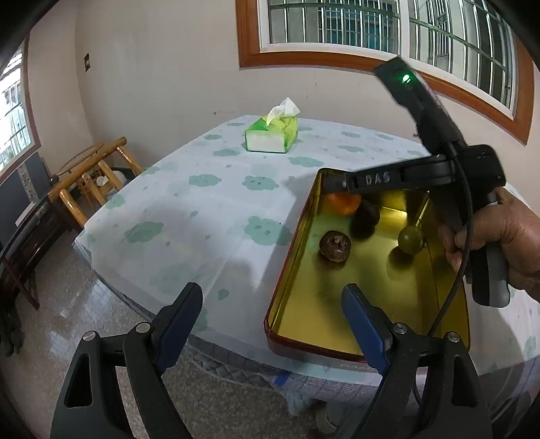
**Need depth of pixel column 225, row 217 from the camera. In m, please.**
0.283 m

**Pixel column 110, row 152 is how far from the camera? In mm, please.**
592 mm

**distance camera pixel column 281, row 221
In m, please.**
0.274 m

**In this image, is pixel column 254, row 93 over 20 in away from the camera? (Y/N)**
Y

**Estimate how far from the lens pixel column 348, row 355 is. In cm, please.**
10.8 cm

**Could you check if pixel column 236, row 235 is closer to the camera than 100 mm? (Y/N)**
N

